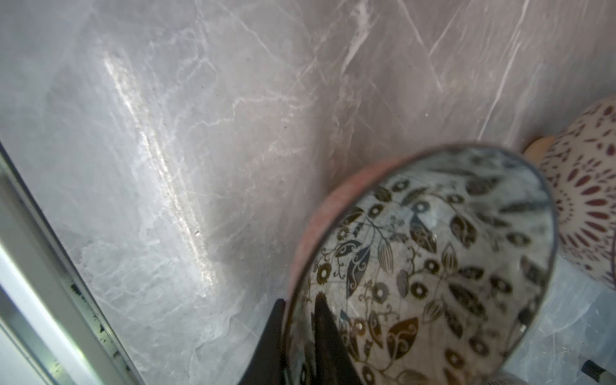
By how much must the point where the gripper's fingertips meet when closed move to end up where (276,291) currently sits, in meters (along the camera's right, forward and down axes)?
(-0.016, 0.033, 0.007)

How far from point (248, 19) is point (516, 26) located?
0.16 m

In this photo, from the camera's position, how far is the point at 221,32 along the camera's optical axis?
0.09 metres

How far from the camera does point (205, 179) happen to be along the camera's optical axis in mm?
105

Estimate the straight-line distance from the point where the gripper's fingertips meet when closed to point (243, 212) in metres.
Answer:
0.05

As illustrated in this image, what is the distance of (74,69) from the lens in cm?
8.5

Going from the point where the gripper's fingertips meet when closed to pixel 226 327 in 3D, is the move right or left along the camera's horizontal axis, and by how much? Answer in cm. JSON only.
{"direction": "left", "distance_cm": 4.4}

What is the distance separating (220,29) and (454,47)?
0.13 metres

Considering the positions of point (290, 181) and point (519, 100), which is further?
point (519, 100)

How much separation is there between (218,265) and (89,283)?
5.7 cm

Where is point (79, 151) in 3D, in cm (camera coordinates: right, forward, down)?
(-9.4, 9.1, -1.4)

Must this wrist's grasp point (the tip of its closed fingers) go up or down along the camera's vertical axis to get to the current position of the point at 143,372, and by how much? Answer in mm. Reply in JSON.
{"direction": "down", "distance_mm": 45}

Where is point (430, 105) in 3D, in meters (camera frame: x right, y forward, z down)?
(0.077, 0.130, -0.046)

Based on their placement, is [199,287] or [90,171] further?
[199,287]

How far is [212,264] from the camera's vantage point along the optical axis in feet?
0.38

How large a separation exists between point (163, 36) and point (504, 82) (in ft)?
0.64

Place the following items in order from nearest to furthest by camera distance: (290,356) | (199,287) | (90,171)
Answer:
(290,356), (90,171), (199,287)

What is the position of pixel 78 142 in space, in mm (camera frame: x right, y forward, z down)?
(-93, 90, -17)

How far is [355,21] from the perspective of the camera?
108 millimetres

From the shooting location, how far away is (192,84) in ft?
0.31

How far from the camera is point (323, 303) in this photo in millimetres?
88

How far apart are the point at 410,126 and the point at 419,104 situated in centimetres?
1.3

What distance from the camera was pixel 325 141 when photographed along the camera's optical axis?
0.385ft

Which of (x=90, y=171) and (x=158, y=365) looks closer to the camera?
(x=90, y=171)

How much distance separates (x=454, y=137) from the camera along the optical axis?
0.457 ft

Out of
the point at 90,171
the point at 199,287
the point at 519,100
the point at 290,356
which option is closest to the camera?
the point at 290,356
